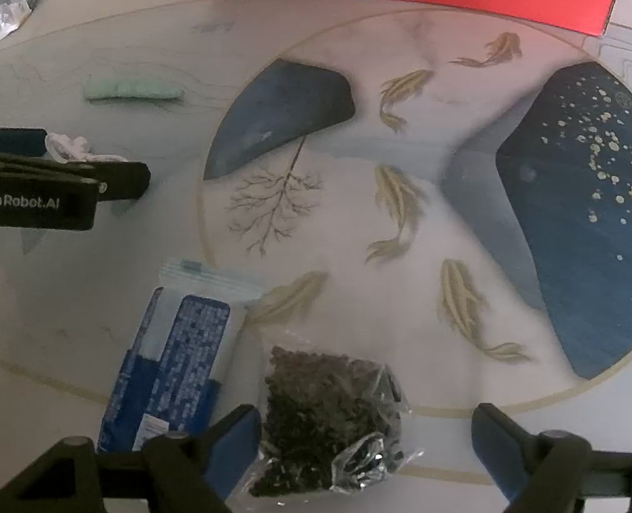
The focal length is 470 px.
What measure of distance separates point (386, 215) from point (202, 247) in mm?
86

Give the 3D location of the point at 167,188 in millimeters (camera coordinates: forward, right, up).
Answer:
(236, -80, 37)

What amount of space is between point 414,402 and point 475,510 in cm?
4.7

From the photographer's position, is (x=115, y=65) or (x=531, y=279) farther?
(x=115, y=65)

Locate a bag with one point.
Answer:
(328, 422)

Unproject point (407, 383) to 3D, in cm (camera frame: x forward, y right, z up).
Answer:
(16.2, 3.3, -4.7)

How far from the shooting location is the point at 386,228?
192 millimetres

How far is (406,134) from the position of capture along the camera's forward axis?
21.3cm

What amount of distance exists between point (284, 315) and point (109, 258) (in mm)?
112

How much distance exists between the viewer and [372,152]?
21.2 cm

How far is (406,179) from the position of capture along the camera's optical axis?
0.661 ft

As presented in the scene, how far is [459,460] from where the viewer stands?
0.147 metres

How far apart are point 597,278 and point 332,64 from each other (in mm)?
178

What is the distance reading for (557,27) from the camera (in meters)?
0.233

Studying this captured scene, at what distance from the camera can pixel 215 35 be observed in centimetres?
28.3

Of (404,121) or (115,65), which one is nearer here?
(404,121)

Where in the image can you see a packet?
(175,359)

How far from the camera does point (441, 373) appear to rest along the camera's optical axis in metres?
0.161
